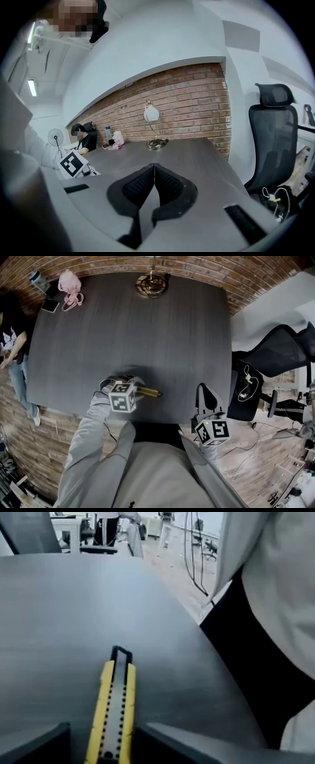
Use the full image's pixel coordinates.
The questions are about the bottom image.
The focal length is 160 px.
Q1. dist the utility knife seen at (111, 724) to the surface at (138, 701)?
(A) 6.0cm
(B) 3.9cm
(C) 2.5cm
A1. B

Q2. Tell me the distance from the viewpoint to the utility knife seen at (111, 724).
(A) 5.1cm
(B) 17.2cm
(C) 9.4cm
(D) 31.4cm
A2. C

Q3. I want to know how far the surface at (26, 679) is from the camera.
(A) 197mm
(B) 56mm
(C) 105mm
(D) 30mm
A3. C

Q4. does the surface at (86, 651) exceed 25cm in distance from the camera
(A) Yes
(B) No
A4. B

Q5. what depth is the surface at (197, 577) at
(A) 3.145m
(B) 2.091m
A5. A

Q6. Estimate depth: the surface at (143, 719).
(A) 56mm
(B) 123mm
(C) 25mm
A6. B

